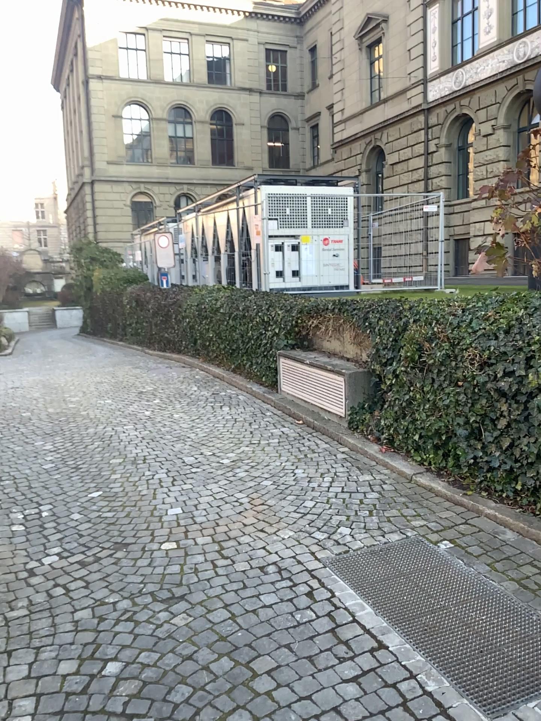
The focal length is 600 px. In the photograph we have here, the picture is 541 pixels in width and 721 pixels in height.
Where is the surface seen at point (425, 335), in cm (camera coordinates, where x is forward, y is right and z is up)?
(455, 118, 13)

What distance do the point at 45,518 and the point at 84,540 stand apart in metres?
0.51

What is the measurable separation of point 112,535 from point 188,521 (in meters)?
0.49

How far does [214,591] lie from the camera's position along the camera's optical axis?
3053 millimetres

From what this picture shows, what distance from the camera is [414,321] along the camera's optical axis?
15.8ft

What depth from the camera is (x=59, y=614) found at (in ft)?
9.54

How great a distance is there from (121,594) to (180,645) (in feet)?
1.86

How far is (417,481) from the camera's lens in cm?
440

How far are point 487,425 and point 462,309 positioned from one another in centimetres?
89

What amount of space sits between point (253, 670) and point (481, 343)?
2572 mm

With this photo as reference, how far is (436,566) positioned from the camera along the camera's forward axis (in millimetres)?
3182

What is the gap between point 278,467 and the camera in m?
4.87

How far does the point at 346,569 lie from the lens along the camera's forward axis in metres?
3.21

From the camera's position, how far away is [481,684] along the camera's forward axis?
7.55ft

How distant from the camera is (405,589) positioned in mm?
2988

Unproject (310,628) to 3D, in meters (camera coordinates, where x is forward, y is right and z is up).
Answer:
(2.71, 0.18, -1.25)

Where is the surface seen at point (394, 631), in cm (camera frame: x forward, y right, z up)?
(265, 55, -123)
